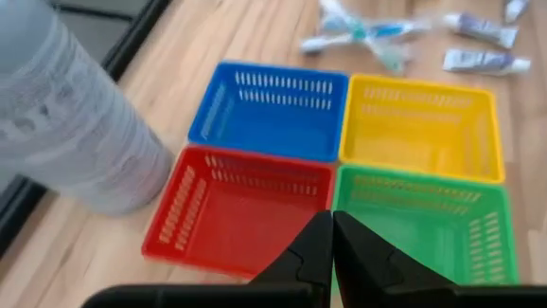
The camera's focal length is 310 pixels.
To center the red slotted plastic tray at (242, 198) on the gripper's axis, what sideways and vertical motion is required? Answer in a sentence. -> Move the gripper 7.8 centimeters left and 8.2 centimeters down.
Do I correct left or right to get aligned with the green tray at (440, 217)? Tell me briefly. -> Right for the green tray at (440, 217).
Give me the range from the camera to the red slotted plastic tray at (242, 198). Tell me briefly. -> Estimated at 33.0 centimeters.
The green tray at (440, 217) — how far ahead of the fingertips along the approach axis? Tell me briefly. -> Still 18.3 centimeters.
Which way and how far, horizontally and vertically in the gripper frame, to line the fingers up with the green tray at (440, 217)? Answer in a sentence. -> The sideways and vertical offset from the gripper's axis to the green tray at (440, 217) is 12.8 centimeters right and 9.3 centimeters down.
